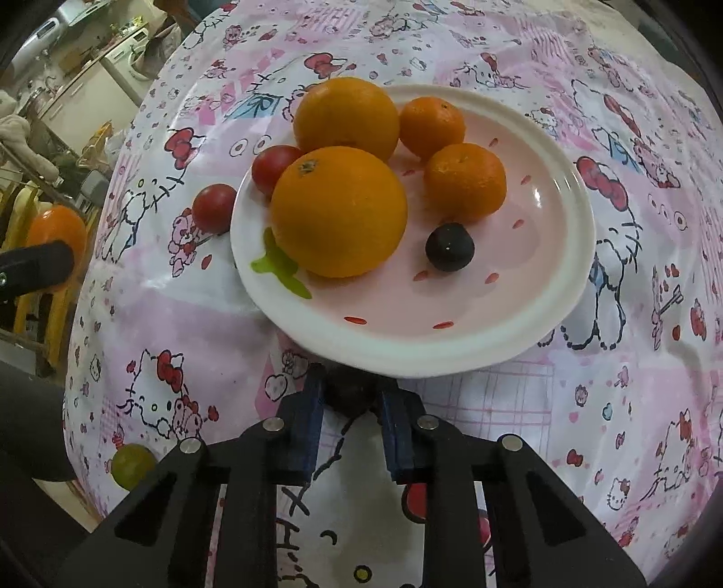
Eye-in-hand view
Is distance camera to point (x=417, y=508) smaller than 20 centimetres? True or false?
true
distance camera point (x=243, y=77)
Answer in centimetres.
21.3
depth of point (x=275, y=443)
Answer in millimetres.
72
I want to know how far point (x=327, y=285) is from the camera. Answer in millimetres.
133
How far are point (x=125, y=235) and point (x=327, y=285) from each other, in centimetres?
16.8
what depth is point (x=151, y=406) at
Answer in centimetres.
12.8
